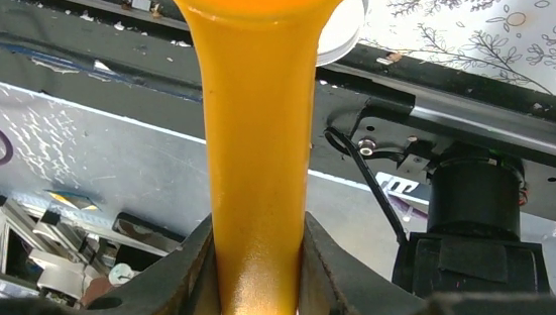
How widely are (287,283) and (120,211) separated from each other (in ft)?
1.97

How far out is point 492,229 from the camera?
0.971 ft

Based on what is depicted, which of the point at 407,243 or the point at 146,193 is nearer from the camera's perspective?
the point at 407,243

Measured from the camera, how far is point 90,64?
369 mm

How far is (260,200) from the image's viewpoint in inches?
3.81

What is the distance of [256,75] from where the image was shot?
8.1cm

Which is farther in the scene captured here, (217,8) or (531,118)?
(531,118)

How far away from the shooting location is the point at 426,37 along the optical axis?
0.875 feet

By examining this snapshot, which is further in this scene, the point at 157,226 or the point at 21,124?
the point at 157,226

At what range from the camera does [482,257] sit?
0.856 feet

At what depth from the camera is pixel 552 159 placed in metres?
0.32

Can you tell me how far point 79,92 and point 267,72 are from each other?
0.38 metres

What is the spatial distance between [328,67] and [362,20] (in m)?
0.06

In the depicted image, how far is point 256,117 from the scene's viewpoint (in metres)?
0.09

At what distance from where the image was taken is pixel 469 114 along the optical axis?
322 mm

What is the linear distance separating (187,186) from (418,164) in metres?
0.28

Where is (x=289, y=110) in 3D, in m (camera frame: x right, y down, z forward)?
(0.002, -0.009, 0.085)

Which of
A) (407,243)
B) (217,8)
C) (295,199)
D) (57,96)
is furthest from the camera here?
(57,96)

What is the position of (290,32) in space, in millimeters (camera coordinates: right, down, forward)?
(2, -22, 76)

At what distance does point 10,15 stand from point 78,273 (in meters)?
0.76

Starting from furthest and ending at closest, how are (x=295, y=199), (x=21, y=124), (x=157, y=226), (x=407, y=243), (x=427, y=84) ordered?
(x=157, y=226), (x=21, y=124), (x=427, y=84), (x=407, y=243), (x=295, y=199)

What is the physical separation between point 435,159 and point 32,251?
3.078 feet

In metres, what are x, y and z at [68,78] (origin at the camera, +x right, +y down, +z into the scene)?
(-0.191, -0.072, 0.389)
